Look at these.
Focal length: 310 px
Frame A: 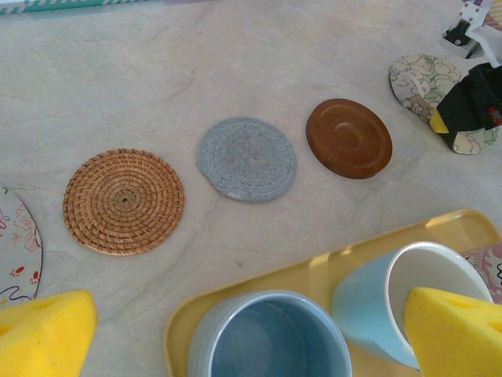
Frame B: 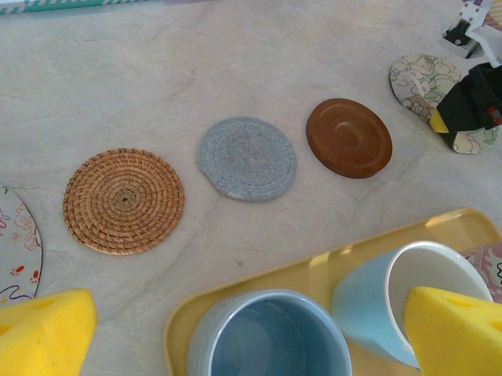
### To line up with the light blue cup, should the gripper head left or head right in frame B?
right

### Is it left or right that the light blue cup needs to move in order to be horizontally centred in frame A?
left

